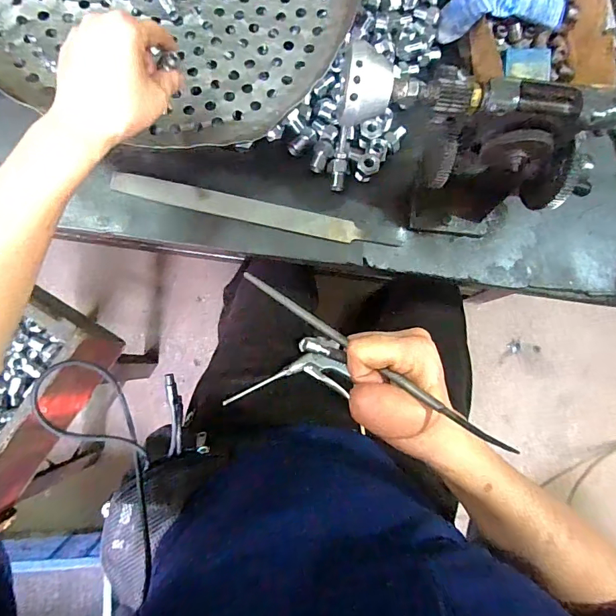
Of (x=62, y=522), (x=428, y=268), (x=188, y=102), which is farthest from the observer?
(x=62, y=522)

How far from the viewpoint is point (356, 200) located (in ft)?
1.452

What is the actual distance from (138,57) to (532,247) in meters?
0.418

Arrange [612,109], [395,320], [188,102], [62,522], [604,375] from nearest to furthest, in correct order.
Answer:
[612,109] < [188,102] < [395,320] < [62,522] < [604,375]

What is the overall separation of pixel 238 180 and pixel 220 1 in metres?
0.177

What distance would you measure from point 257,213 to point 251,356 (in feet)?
0.674

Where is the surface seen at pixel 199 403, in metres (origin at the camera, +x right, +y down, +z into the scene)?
(-0.144, 0.124, 0.556)

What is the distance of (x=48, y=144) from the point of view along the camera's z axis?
26.3cm

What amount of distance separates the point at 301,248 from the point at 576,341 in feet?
3.029

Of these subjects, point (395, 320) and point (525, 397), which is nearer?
point (395, 320)

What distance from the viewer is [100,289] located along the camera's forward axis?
967mm

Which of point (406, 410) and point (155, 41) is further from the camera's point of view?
point (155, 41)

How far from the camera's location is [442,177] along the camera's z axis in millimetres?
345

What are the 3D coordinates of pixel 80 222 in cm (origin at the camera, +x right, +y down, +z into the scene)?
(-23.0, -8.7, 41.3)

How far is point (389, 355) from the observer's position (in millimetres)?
265

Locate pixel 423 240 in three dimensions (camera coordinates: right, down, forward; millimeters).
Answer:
(121, -72, 444)

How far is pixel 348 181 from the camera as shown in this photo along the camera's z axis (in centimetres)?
44.6

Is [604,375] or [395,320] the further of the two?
[604,375]

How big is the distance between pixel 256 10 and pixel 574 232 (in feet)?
1.351

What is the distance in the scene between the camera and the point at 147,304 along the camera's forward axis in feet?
3.197

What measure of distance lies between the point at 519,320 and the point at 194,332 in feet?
2.682

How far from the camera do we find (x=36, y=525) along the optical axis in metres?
0.904

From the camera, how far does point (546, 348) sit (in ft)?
3.583
